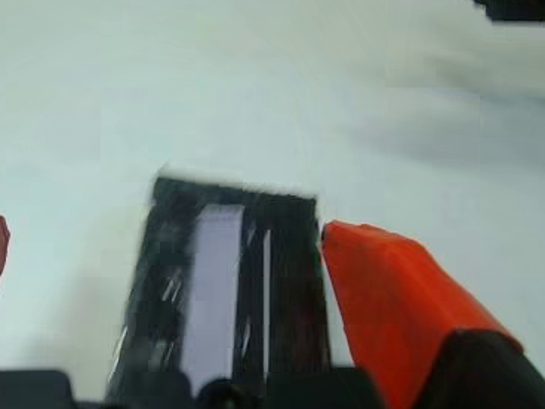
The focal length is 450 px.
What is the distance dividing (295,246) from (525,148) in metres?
0.155

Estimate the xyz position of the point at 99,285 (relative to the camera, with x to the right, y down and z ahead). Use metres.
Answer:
(-0.057, 0.026, 0.140)

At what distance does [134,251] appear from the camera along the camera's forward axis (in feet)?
0.503

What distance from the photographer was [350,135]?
23.1 cm

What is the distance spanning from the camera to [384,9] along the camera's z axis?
341mm

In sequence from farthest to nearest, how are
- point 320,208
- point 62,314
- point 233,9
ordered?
point 233,9 → point 320,208 → point 62,314

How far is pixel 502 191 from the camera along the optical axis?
0.225 m

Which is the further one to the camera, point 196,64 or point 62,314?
point 196,64

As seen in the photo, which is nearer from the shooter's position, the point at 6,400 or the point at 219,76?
the point at 6,400

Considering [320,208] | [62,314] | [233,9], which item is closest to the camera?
[62,314]

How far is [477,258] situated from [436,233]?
1.7cm

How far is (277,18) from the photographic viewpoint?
0.301m

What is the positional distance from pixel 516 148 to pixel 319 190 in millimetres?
111

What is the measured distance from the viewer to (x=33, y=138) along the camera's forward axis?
0.180 metres

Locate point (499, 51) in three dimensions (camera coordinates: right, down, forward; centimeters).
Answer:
(13.5, -9.1, 32.7)

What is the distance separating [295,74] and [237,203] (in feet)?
0.405

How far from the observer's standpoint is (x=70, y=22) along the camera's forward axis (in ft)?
0.819

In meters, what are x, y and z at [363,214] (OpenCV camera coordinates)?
(0.036, 0.005, 0.194)

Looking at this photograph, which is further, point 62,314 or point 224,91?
point 224,91

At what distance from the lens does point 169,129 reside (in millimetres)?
205

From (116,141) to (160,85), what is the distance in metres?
0.049

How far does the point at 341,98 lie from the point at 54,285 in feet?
0.576

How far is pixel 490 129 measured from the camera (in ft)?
0.849
